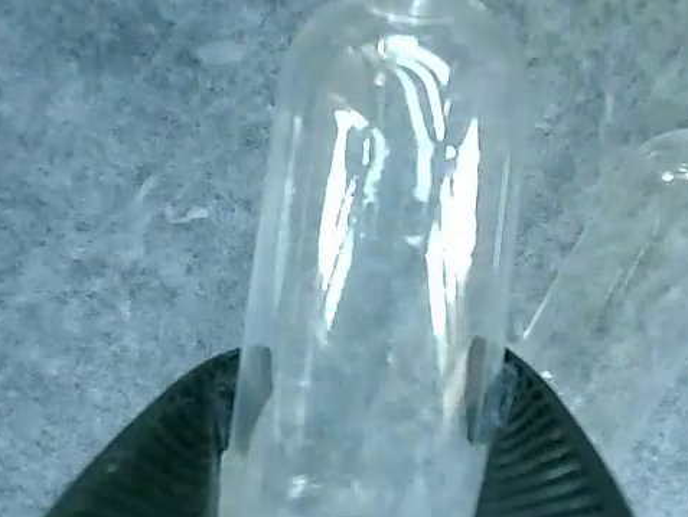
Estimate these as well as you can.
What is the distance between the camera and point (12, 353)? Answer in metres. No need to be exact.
0.21 m
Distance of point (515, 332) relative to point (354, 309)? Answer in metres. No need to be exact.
0.06 m
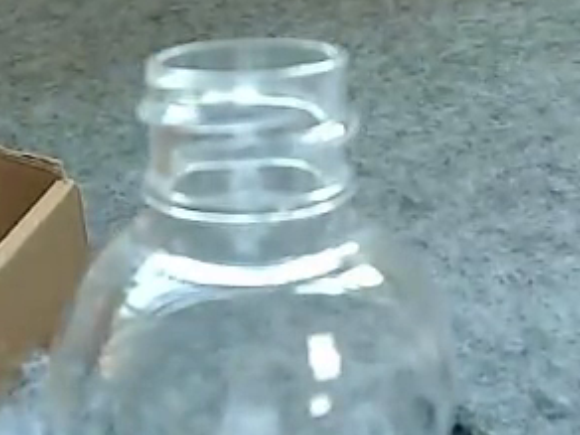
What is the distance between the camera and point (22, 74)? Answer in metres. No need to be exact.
0.34 m
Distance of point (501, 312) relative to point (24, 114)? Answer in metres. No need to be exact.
0.18 m
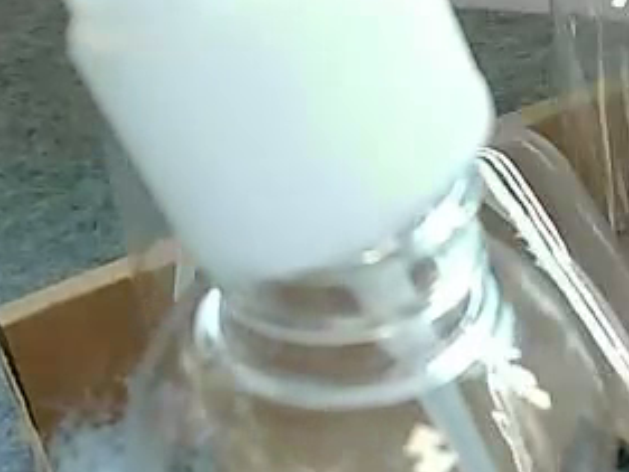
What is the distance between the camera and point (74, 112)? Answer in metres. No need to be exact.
0.31 m
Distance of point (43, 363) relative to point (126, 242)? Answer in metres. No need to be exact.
0.08 m
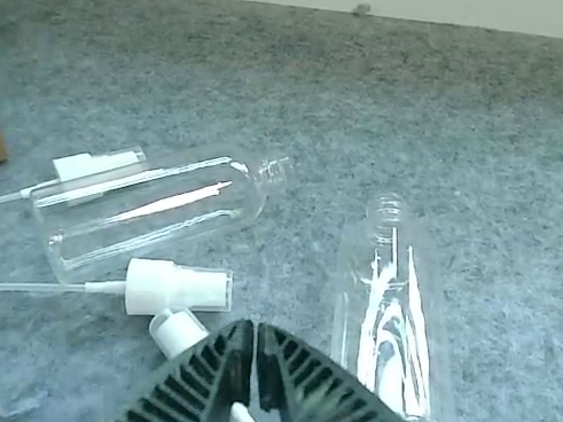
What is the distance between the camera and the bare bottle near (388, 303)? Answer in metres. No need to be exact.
0.22 m
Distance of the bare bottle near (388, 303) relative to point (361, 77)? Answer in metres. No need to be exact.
0.18 m
